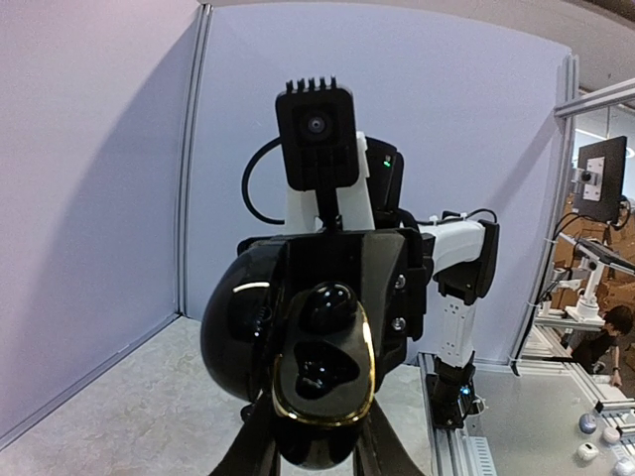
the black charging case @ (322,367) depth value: 0.071 m
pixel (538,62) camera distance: 0.674 m
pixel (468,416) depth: 0.626 m
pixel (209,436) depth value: 0.514 m
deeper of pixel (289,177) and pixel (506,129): Pixel (506,129)
